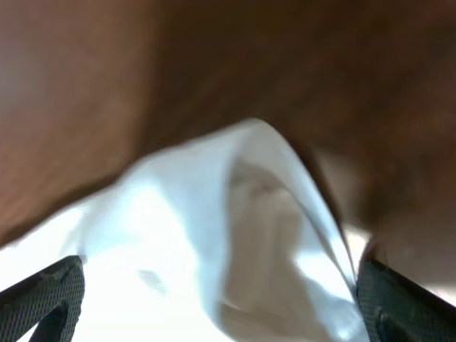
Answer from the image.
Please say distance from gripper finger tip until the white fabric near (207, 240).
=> Approx. 1.6 cm.
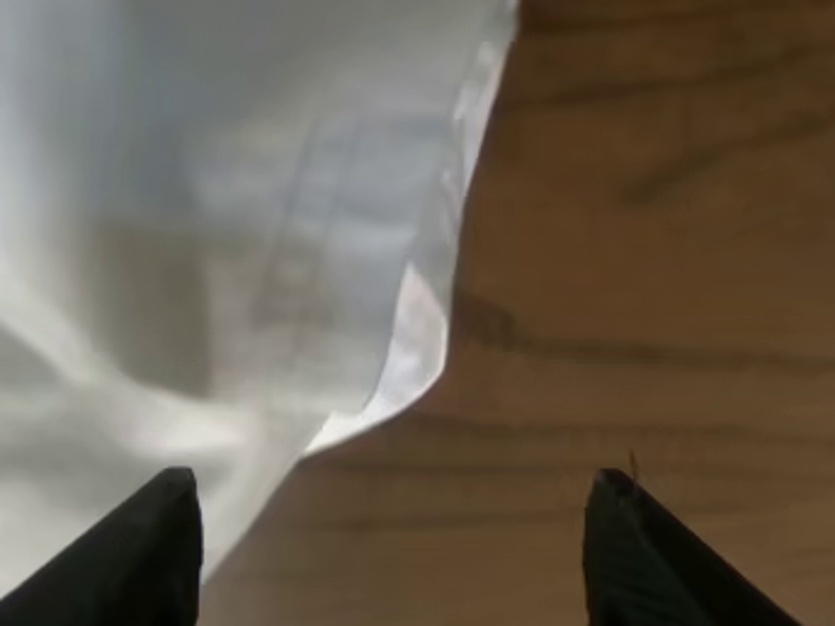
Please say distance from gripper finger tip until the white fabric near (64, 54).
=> Approx. 7.5 cm.
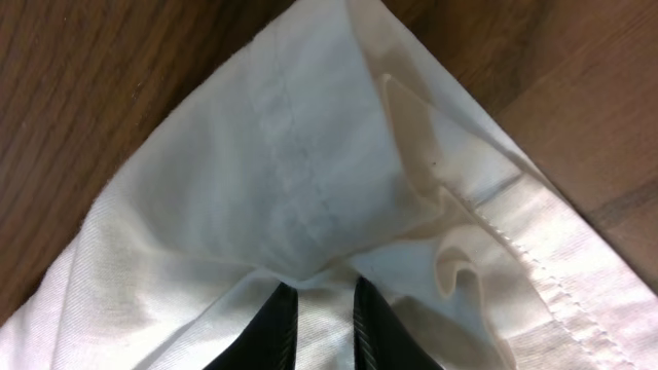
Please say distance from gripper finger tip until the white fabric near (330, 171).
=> Approx. 4.0 cm.
